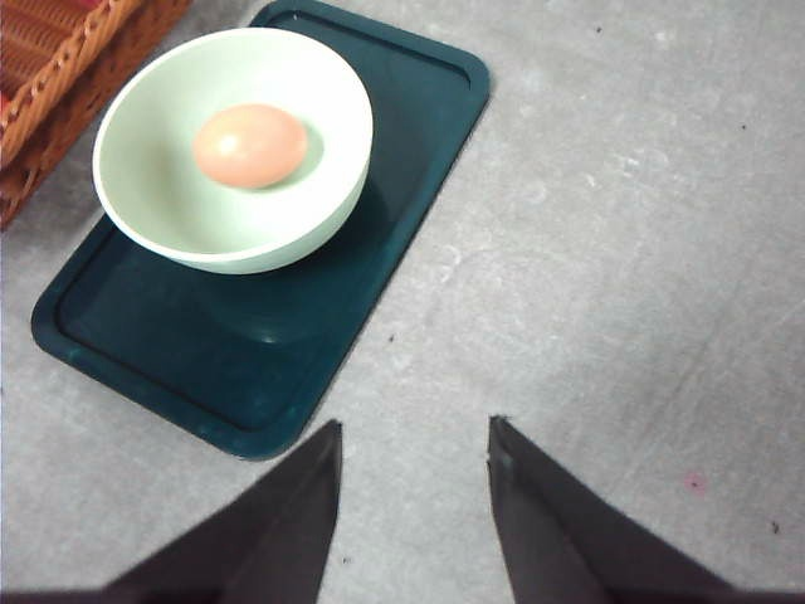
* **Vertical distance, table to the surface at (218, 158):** 35 millimetres.
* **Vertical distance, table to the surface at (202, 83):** 45 millimetres.
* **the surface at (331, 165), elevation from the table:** 17 millimetres.
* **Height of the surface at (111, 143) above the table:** 63 millimetres.
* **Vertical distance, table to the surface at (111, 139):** 64 millimetres.
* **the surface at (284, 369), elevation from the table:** 0 millimetres.
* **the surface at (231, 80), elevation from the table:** 41 millimetres.
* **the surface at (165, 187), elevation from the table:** 31 millimetres.
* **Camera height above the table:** 283 millimetres.
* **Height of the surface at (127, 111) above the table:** 61 millimetres.
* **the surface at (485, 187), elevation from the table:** 0 millimetres.
